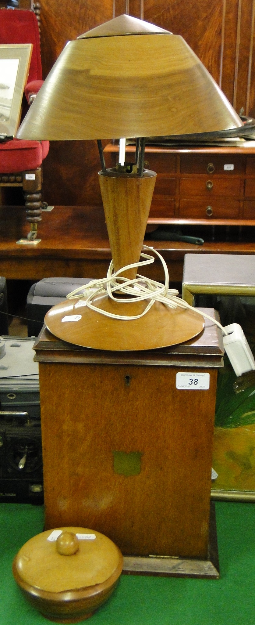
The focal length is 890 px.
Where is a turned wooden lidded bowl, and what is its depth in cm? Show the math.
Position in the image: (67, 572)
Edge pixels: (16, 580), (122, 564)
Size in the image = √((122 - 16)² + (580 - 564)²) = 107 px
Physical size ≈ 16.0 cm
Depth = focal length × physical size / size in the image = 890 × 16.0 / 107 = 133.1 cm
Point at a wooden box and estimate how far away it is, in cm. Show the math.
Position in the image: (130, 442)
Edge pixels: (108, 352), (156, 554)
Size in the image = √((156 - 108)² + (554 - 352)²) = 208 px
Physical size ≈ 32.3 cm
Depth = focal length × physical size / size in the image = 890 × 32.3 / 208 = 138.2 cm
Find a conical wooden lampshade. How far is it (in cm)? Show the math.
Position in the image: (127, 88)
Edge pixels: (39, 92), (217, 85)
Size in the image = √((217 - 39)² + (92 - 85)²) = 178 px
Physical size ≈ 24.0 cm
Depth = focal length × physical size / size in the image = 890 × 24.0 / 178 = 120.0 cm
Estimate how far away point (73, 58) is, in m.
1.224
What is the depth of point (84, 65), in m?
1.210
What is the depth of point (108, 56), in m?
1.204
